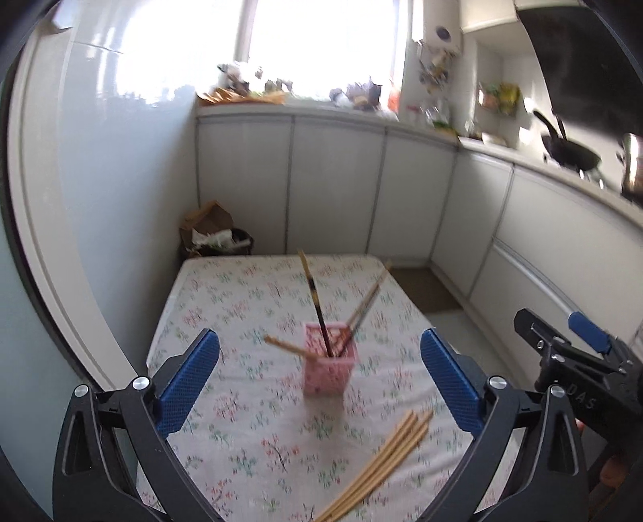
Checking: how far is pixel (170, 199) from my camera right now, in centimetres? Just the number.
67.0
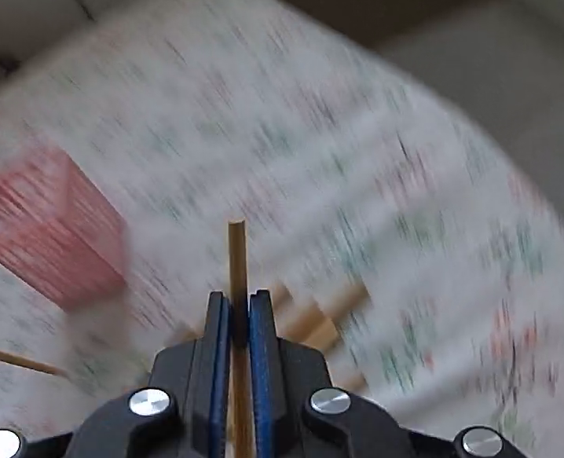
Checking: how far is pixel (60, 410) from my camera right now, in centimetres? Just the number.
30.6
